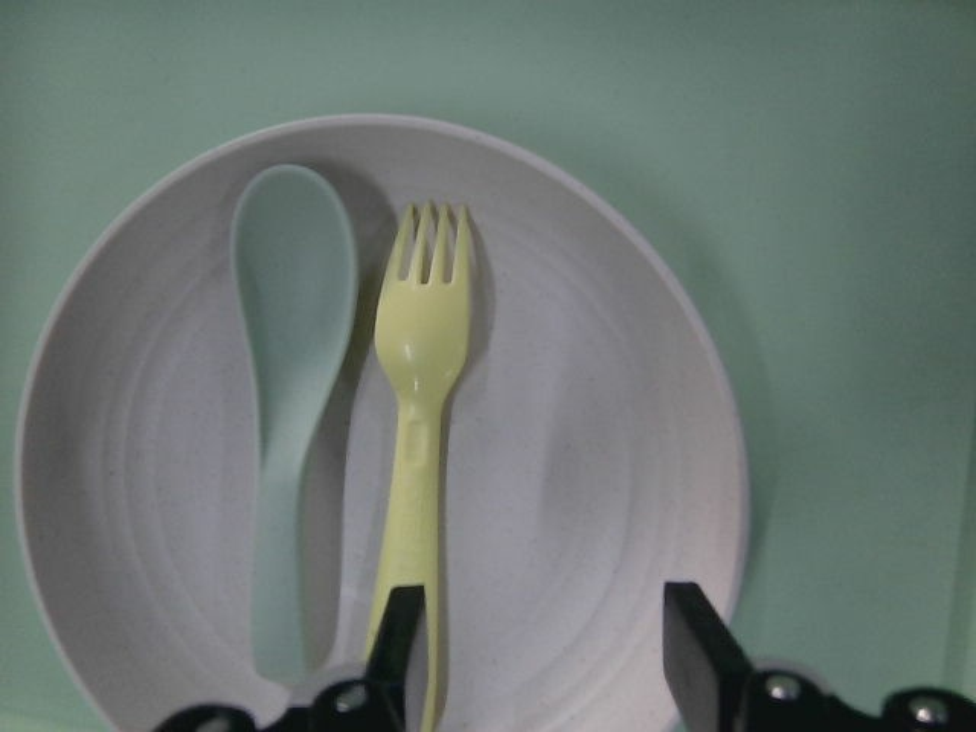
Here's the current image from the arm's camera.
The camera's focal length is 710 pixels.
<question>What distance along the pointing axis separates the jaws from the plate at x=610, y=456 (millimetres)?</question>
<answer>44 mm</answer>
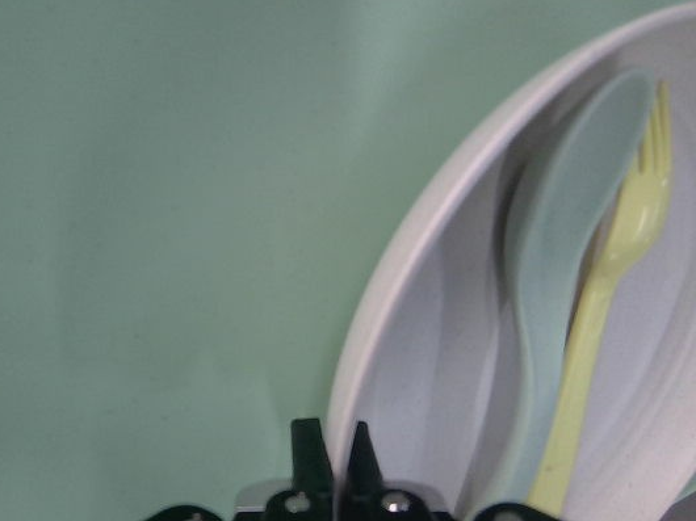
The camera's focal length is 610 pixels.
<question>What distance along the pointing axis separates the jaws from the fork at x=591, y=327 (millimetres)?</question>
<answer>66 mm</answer>
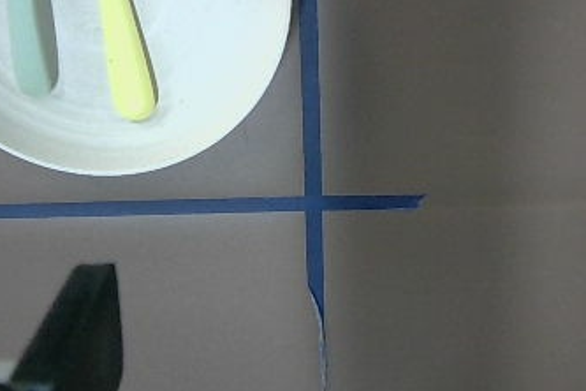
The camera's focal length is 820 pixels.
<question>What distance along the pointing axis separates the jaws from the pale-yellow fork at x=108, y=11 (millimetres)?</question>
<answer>265 mm</answer>
